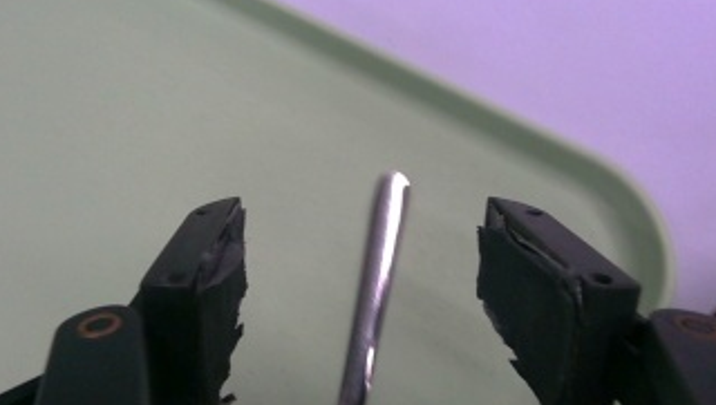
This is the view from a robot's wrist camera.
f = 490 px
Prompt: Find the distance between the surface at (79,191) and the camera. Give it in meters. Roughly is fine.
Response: roughly 0.17 m

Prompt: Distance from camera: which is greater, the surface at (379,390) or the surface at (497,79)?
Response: the surface at (497,79)

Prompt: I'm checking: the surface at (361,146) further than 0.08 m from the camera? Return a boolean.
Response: true

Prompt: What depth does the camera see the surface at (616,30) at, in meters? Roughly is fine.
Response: roughly 0.18 m

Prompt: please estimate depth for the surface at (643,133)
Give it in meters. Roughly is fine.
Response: roughly 0.17 m

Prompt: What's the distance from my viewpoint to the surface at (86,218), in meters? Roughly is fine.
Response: roughly 0.17 m

